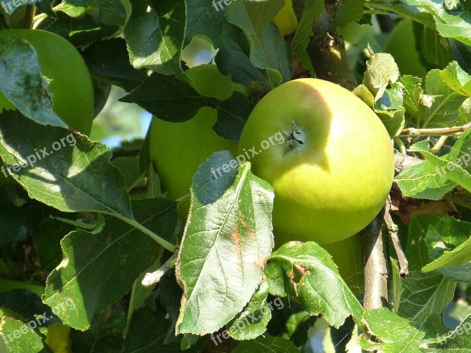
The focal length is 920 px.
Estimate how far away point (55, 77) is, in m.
0.460
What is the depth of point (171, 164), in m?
0.512
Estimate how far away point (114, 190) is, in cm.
46.5
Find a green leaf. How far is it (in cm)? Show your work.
Pixel: (222, 245)
Edges: (204, 334), (231, 156)
Apparent size = √((231 − 204)² + (334 − 156)²) = 180 px
True size ≈ 8.3 cm
Depth = focal length × true size ÷ apparent size = 920 × 8.3 ÷ 180 = 42.4 cm
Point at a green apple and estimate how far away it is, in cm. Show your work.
Pixel: (319, 159)
Edges: (285, 84), (354, 233)
Apparent size = √((354 − 285)² + (233 − 84)²) = 164 px
True size ≈ 7.9 cm
Depth = focal length × true size ÷ apparent size = 920 × 7.9 ÷ 164 = 44.3 cm
